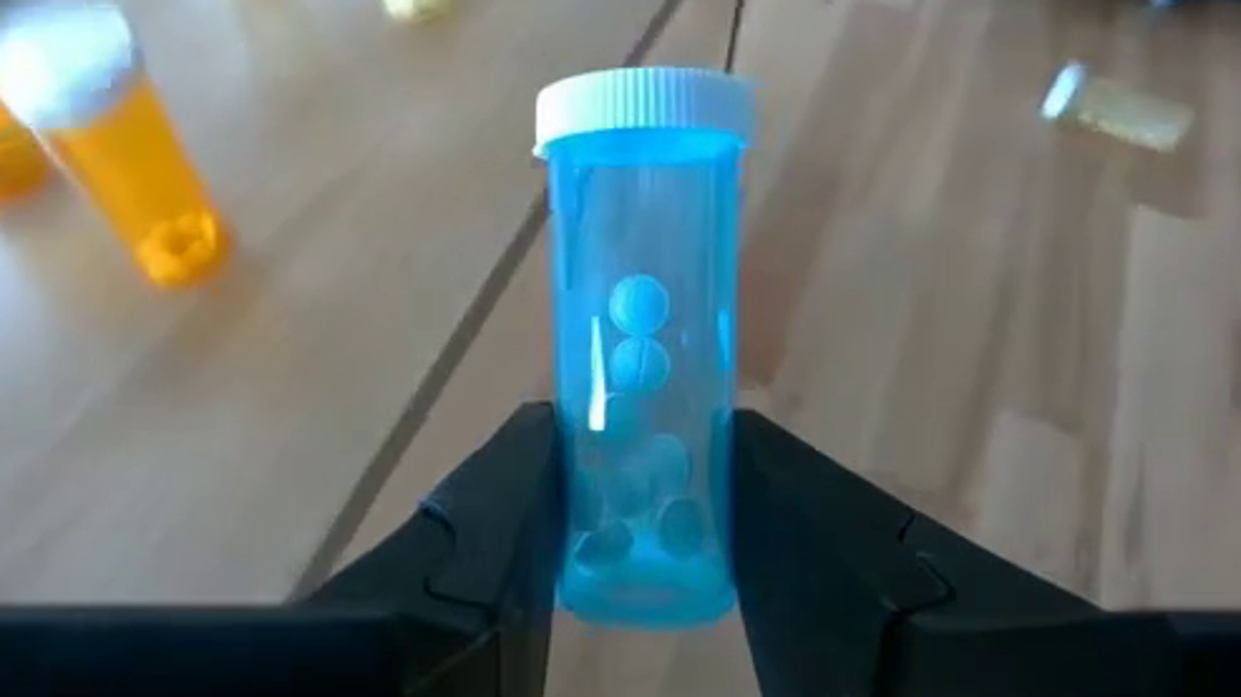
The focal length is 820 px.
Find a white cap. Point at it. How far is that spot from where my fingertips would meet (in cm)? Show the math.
Where the fingertips would meet: at (654, 448), depth ≈ 11.0 cm
White cap: at (633, 96), depth ≈ 9.0 cm
Forward = object depth - fingertip depth = 9.0 - 11.0 = -2.0 cm
Right of the fingertips ≈ -0.4 cm
Down from the fingertips ≈ -4.2 cm
Total distance = √(forward² + right² + down²) = √((-2.0)² + (-0.4)² + (-4.2)²) = 4.7 cm
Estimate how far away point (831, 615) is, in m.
0.07
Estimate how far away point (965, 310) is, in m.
0.37
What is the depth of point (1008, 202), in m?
0.41
